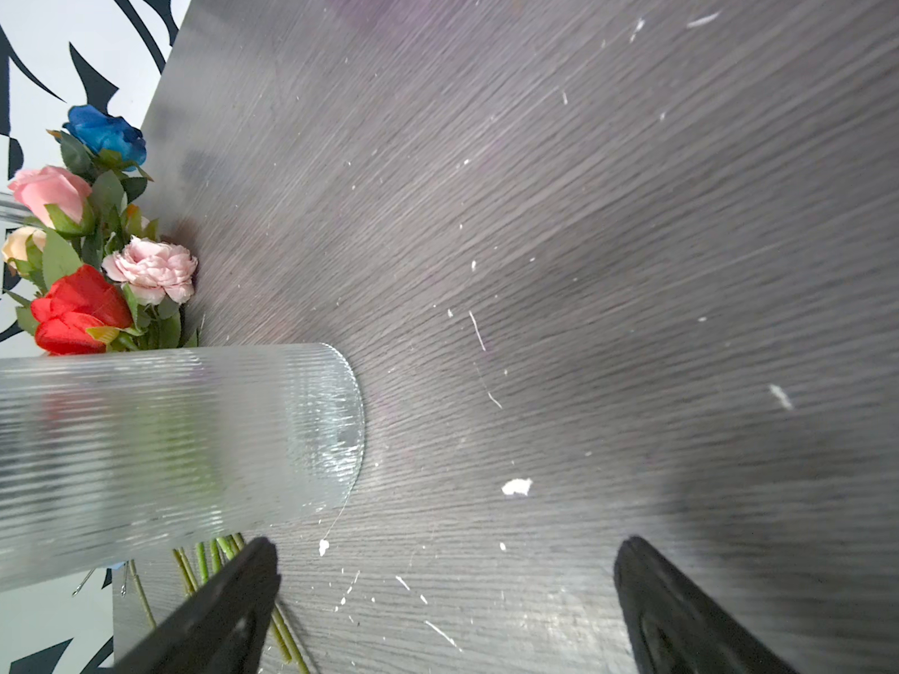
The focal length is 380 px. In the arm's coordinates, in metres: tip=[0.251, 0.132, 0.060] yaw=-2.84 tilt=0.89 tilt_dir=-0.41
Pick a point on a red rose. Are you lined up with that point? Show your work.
Red rose: pixel (83, 303)
Spot straight below the gripper: (546, 502)
Gap right in the picture ≈ -0.348 m
Gap up in the picture ≈ 0.090 m
Picture right, in the arm's axes = (cos(yaw), sin(yaw)) = (cos(-2.84), sin(-2.84)) = (-0.955, -0.297)
Picture up, in the arm's axes = (-sin(yaw), cos(yaw)) = (0.297, -0.955)
Move = gap right × picture right + gap up × picture up = -0.348 × (-0.955, -0.297) + 0.090 × (0.297, -0.955) = (0.359, 0.017) m
Target = tip + move = (0.251, 0.132) + (0.359, 0.017) = (0.610, 0.149) m
Length of the move = √(0.359² + 0.017²) = 0.359 m
Lined up (within 0.02 m)? 0.359 ≥ 0.02, so no
